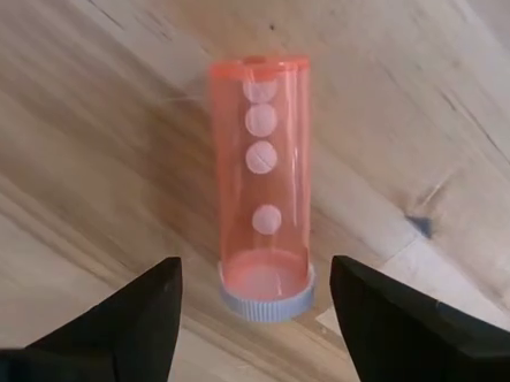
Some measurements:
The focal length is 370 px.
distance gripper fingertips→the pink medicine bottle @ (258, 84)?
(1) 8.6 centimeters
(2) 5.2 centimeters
(2)
